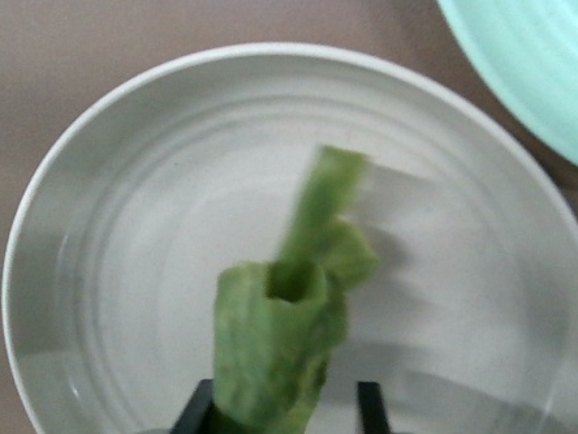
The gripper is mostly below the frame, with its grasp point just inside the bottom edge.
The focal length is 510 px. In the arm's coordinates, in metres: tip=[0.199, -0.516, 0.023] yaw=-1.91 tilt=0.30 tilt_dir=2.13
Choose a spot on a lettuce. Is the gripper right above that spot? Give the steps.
Lettuce: pixel (284, 359)
Going straight down, the gripper lands at: (288, 424)
Gap right in the image ≈ 0.006 m
Gap up in the image ≈ 0.038 m
Image right, in the arm's axes = (cos(yaw), sin(yaw)) = (cos(-1.91), sin(-1.91)) = (-0.333, -0.943)
Image up, in the arm's axes = (-sin(yaw), cos(yaw)) = (0.943, -0.333)
Move = gap right × image right + gap up × image up = 0.006 × (-0.333, -0.943) + 0.038 × (0.943, -0.333) = (0.034, -0.018) m
Goal = tip + move = (0.199, -0.516) + (0.034, -0.018) = (0.233, -0.534) m
Length of the move = √(0.034² + (-0.018)²) = 0.038 m
Lined up (within 0.02 m)? 0.038 ≥ 0.02, so no
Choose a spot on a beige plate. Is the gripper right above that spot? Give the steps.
Beige plate: pixel (136, 254)
Going straight down, the gripper lands at: (288, 424)
Gap right in the image ≈ -0.057 m
Gap up in the image ≈ 0.050 m
Image right, in the arm's axes = (cos(yaw), sin(yaw)) = (cos(-1.91), sin(-1.91)) = (-0.333, -0.943)
Image up, in the arm's axes = (-sin(yaw), cos(yaw)) = (0.943, -0.333)
Move = gap right × image right + gap up × image up = -0.057 × (-0.333, -0.943) + 0.050 × (0.943, -0.333) = (0.066, 0.037) m
Goal = tip + move = (0.199, -0.516) + (0.066, 0.037) = (0.265, -0.479) m
Length of the move = √(0.066² + 0.037²) = 0.076 m
Lined up (within 0.02 m)? 0.076 ≥ 0.02, so no
